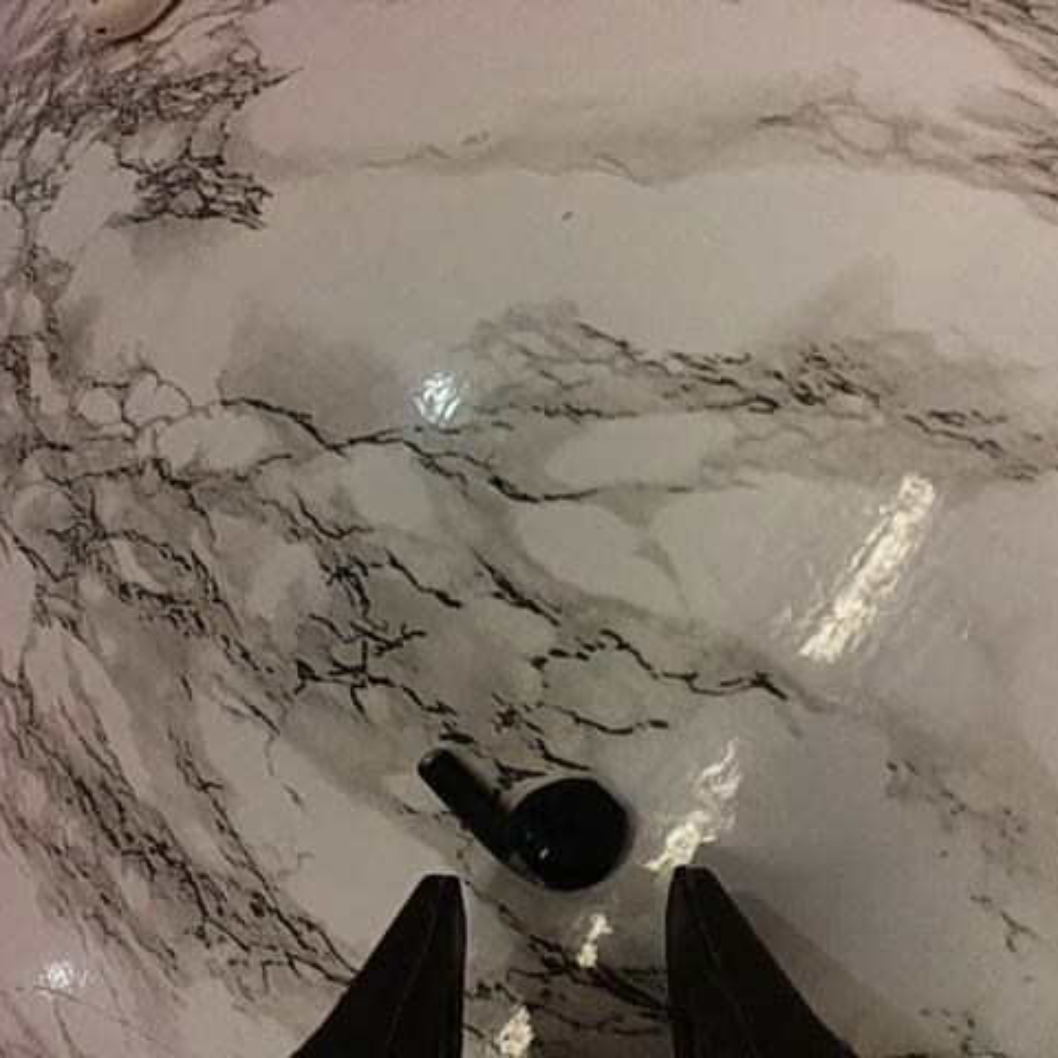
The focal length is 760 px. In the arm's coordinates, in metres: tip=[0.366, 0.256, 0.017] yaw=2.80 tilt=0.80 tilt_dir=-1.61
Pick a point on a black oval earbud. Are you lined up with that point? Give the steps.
Black oval earbud: pixel (563, 838)
Spot straight below the gripper: (581, 900)
Offset right in the picture ≈ -0.001 m
Offset up in the picture ≈ 0.010 m
Picture right, in the arm's axes = (cos(yaw), sin(yaw)) = (cos(2.80), sin(2.80)) = (-0.942, 0.335)
Picture up, in the arm's axes = (-sin(yaw), cos(yaw)) = (-0.335, -0.942)
Move = offset right · picture right + offset up · picture up = -0.001 · (-0.942, 0.335) + 0.010 · (-0.335, -0.942) = (-0.002, -0.010) m
Target = tip + move = (0.366, 0.256) + (-0.002, -0.010) = (0.364, 0.246) m
Length of the move = √((-0.002)² + (-0.010)²) = 0.010 m
Lined up (within 0.02 m)? 0.010 < 0.02, so yes
